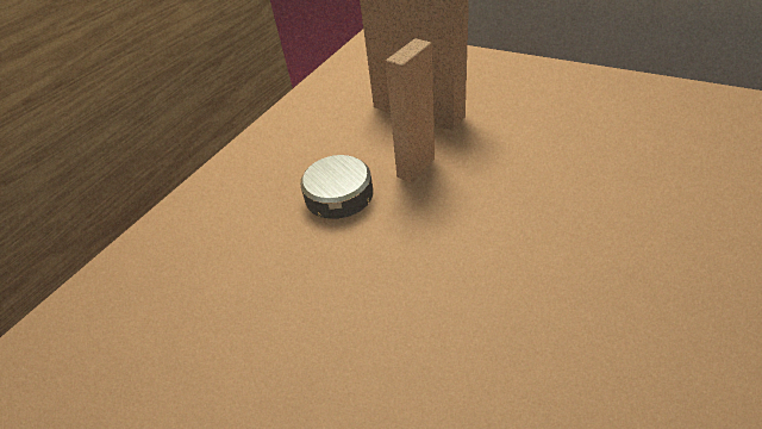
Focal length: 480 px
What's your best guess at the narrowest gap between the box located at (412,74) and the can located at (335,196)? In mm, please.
35
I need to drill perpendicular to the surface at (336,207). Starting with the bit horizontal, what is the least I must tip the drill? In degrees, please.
1
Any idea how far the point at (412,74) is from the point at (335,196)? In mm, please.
158
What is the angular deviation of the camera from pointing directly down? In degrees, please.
45
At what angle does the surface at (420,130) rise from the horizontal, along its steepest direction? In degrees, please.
90
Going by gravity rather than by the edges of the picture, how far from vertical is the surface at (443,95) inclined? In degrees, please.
0
